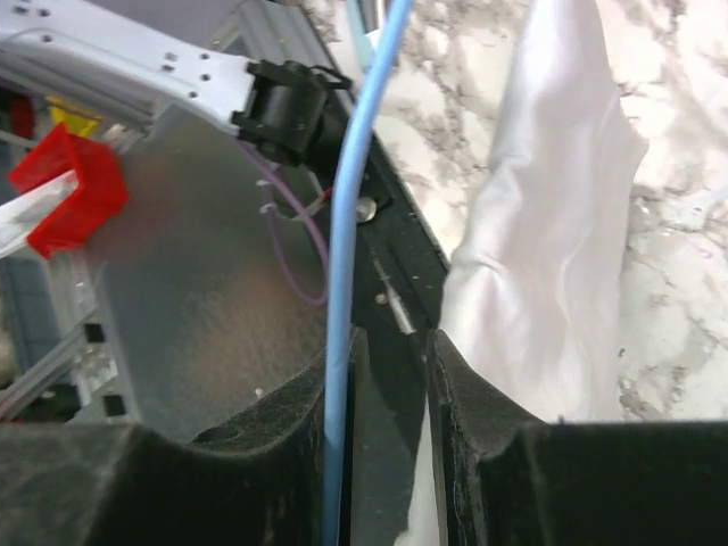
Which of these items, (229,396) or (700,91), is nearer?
(700,91)

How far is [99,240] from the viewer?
2.617 feet

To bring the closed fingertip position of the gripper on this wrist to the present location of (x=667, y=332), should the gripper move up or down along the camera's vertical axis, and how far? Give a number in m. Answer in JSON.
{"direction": "down", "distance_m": 0.030}

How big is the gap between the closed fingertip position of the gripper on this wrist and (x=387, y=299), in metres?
0.373

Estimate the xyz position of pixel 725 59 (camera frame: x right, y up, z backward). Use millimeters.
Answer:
(304, 180, -383)

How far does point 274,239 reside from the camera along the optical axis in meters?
0.611

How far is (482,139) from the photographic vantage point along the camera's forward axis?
0.490 m

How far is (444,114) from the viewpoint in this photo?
1.697 ft

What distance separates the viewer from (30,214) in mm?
785

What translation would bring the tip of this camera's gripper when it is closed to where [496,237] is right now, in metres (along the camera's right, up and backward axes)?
(0.044, 0.034, -0.049)

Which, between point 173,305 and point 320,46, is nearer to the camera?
point 320,46

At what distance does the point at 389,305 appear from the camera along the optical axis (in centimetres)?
52.0

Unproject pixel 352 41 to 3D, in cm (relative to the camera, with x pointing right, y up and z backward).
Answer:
(-1.3, 27.6, -59.2)

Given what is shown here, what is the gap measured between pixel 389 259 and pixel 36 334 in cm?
191.5

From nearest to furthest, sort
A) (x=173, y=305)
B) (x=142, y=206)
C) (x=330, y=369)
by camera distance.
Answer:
1. (x=330, y=369)
2. (x=173, y=305)
3. (x=142, y=206)

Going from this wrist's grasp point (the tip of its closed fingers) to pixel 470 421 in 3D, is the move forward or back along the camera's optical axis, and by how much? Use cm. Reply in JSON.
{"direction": "back", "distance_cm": 7.2}

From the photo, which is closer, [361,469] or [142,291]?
[361,469]

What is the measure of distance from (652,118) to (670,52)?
61mm

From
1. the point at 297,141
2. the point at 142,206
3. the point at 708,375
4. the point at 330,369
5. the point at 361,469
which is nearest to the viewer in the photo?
the point at 330,369

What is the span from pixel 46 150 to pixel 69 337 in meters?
0.274

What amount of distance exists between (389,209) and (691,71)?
30.8 cm

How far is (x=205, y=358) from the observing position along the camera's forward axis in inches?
25.63

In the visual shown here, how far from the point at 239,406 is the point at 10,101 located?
8.106ft

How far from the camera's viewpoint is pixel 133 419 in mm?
706

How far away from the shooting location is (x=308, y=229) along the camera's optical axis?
0.584 metres

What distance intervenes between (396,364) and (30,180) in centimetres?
64.5

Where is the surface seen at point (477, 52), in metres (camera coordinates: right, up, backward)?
(0.119, 0.230, -0.505)
